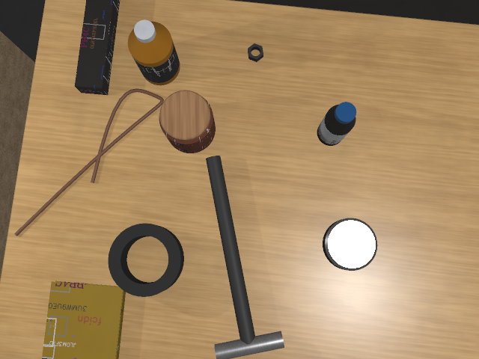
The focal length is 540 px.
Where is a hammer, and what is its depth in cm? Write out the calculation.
Location: (236, 277)
Opposite edges: (211, 156), (250, 353)
Apparent span = sqrt((250 - 211)^2 + (353 - 156)^2) = 201 px
Real span: about 32.5 cm
Distance = focal length * real span / apparent span = 540 * 32.5 / 201 = 87.3 cm
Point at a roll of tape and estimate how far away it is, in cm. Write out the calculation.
Location: (121, 259)
Opposite edges: (111, 276), (179, 242)
Apparent span = sqrt((179 - 111)^2 + (276 - 242)^2) = 76 px
Real span: about 12.0 cm
Distance = focal length * real span / apparent span = 540 * 12.0 / 76 = 85.3 cm
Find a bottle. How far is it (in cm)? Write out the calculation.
Location: (337, 123)
Opposite edges: (326, 113), (347, 132)
Apparent span = sqrt((347 - 326)^2 + (132 - 113)^2) = 28 px
Real span: about 4.3 cm
Distance = focal length * real span / apparent span = 540 * 4.3 / 28 = 82.9 cm
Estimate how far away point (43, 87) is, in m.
0.945
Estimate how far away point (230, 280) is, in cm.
88.1
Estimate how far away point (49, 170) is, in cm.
92.7
